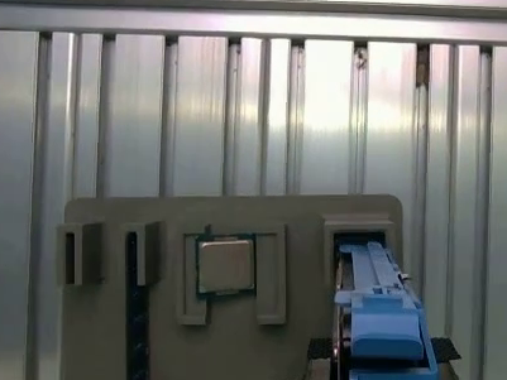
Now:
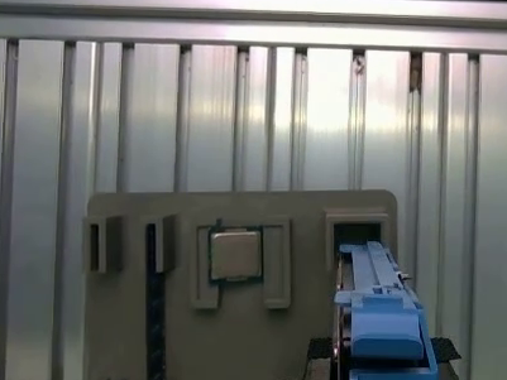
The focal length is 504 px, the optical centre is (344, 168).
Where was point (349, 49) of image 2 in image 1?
[350, 41]
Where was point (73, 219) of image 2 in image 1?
[49, 227]
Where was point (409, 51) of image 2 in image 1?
[415, 43]
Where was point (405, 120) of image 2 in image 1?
[411, 118]
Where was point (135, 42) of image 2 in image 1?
[117, 33]
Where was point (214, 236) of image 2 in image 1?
[202, 245]
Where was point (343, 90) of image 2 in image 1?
[343, 85]
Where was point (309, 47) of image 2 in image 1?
[306, 38]
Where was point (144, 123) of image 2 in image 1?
[127, 121]
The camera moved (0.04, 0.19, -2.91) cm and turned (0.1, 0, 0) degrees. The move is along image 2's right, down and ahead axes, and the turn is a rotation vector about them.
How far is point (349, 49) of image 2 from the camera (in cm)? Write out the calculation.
Match in image 1: (350, 41)
Lens distortion: small
Without the rotation = (350, 41) rotated by (-0.1, 0, 0) degrees = (350, 42)
Disparity in y = 42 - 49 = -7 px, too small to triangulate
Estimated depth: about 35.0 cm
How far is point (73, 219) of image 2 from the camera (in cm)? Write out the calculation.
Match in image 1: (49, 227)
Lens distortion: small
Without the rotation = (49, 227) rotated by (-0.1, 0, 0) degrees = (49, 228)
Disparity in x = 49 - 73 = -24 px
Pixels from centre = 49 - 344 = -295 px
Depth = (focal length * move right - pixels from centre * move ahead) / disparity = (504 * 0.04 - (-295) * (-2.91)) / (-24) = (20.16 - 858.45) / (-24) = -838.29 / (-24) = 34.9 cm
